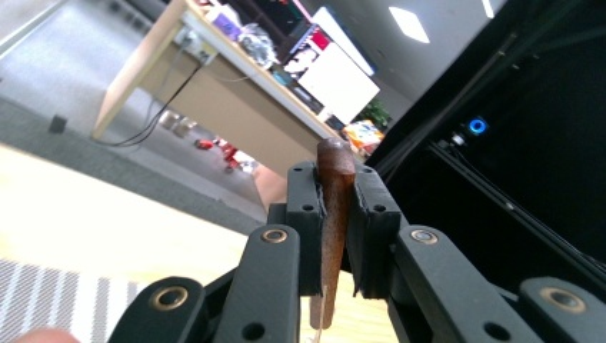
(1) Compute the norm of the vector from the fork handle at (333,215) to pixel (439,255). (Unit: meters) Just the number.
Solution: 0.037
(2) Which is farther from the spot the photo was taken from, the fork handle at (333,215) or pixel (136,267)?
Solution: pixel (136,267)
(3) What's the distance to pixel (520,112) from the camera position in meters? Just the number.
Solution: 1.345
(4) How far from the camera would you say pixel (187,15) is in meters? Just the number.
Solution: 1.246
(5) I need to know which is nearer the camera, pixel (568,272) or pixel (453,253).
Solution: pixel (453,253)
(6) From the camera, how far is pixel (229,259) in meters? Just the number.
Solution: 0.386
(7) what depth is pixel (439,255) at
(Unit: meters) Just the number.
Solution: 0.065
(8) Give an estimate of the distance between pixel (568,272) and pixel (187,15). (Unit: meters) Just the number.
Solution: 1.675
